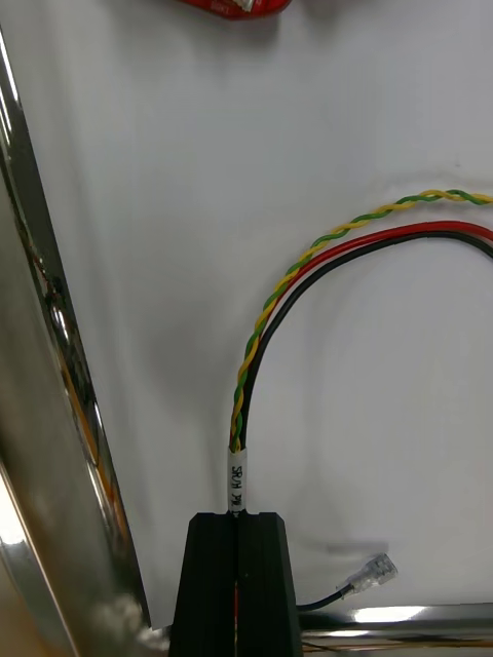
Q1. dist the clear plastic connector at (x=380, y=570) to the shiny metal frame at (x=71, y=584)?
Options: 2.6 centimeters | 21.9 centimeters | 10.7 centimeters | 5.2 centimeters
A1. 10.7 centimeters

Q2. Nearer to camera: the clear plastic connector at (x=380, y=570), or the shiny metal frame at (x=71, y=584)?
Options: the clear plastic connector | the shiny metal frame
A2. the shiny metal frame

